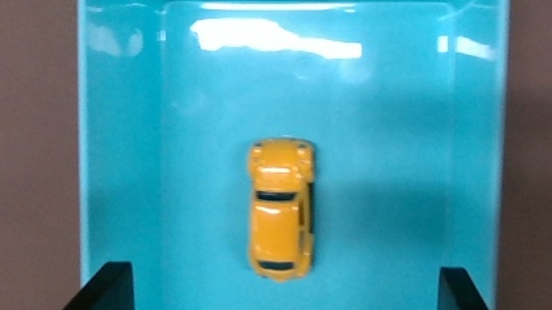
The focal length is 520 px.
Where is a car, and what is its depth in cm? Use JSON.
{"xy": [281, 226], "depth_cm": 36.1}
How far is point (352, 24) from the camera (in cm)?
38.4
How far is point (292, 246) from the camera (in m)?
0.363
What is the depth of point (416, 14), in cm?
38.0
